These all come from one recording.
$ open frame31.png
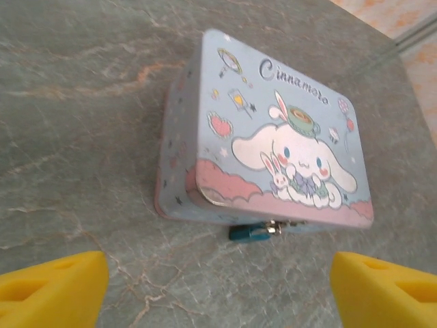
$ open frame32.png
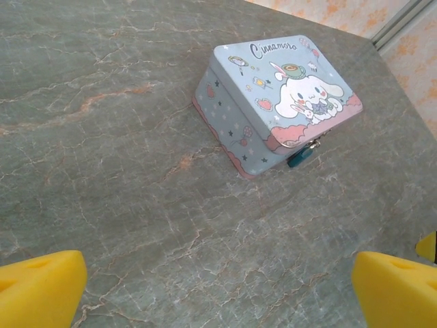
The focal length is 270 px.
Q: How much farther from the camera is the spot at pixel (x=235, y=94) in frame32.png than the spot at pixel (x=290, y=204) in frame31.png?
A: 0.083 metres.
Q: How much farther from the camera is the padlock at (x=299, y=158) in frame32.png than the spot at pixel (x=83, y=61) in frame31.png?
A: 0.113 metres.
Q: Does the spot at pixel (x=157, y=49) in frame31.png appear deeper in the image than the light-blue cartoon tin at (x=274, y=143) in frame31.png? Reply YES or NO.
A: YES.
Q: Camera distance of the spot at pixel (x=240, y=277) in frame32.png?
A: Approx. 0.246 metres.
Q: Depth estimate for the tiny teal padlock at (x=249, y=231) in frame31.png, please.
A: Approx. 0.215 metres.
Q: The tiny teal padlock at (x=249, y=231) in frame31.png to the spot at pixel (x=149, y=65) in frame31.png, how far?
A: Approx. 0.172 metres.
